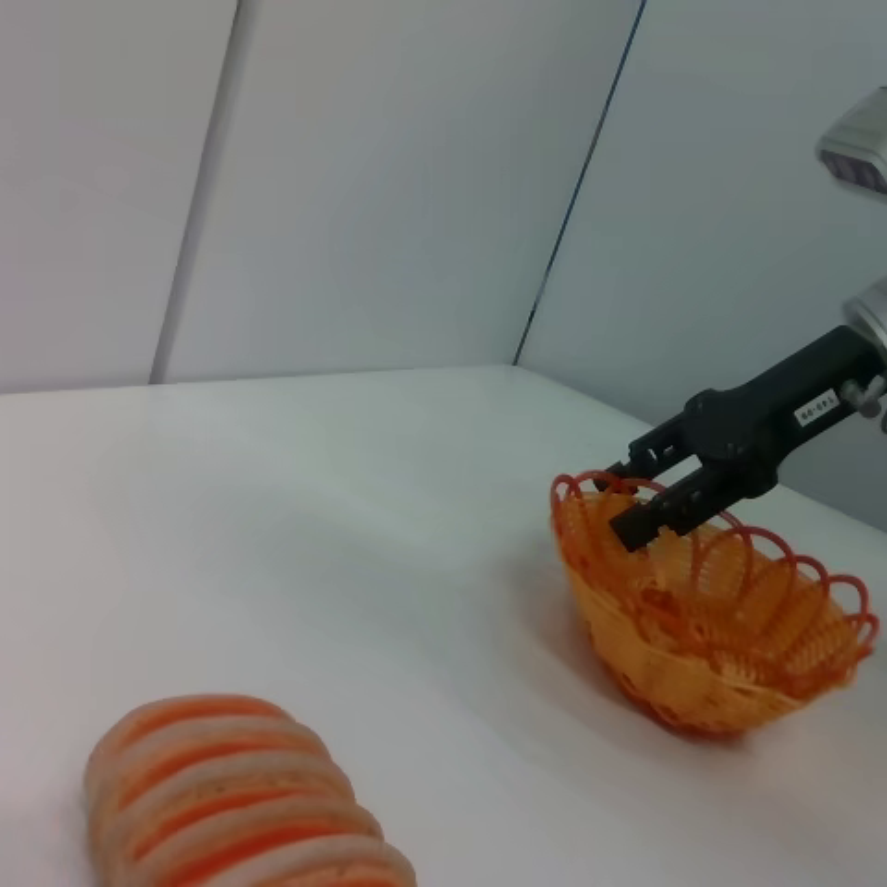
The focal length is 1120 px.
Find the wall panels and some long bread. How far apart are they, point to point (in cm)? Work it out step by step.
Wall panels: pixel (403, 165), depth ≈ 70.4 cm
Long bread: pixel (235, 804), depth ≈ 24.5 cm
Difference across the image ≈ 25.4 cm
Depth difference = 70.4 − 24.5 = 45.9 cm
Total distance = √(difference across the image² + depth difference²) = √(25.4² + 45.9²) = 52.5 cm
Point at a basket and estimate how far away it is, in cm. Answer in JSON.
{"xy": [717, 618], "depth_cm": 48.9}
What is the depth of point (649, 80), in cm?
87.7
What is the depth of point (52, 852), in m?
0.27
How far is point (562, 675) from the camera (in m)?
0.44
